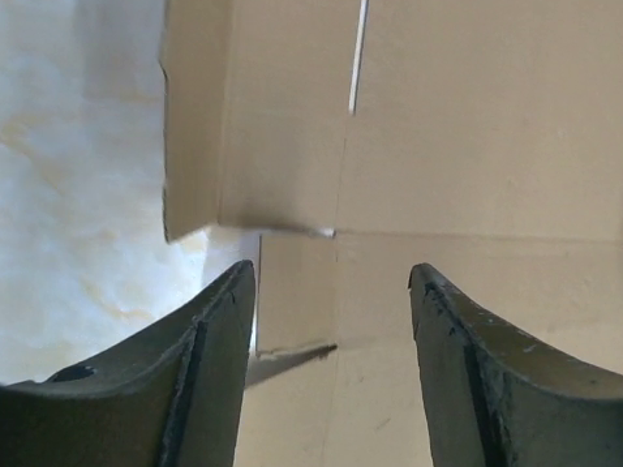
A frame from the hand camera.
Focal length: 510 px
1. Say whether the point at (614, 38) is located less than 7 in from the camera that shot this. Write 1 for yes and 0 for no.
0
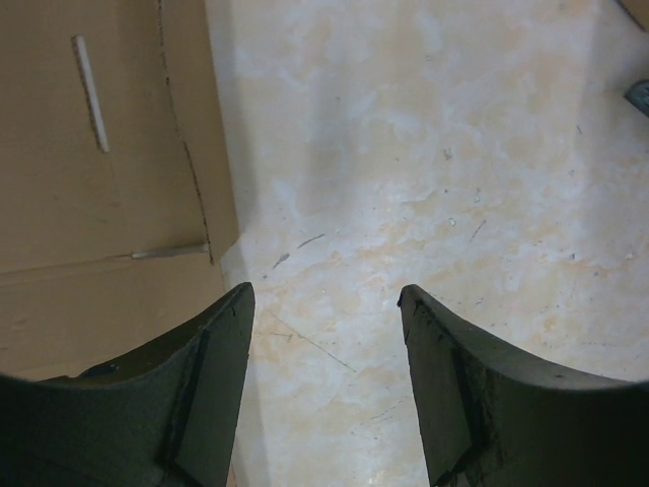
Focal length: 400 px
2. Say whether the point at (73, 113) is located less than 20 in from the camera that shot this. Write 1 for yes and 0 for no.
1
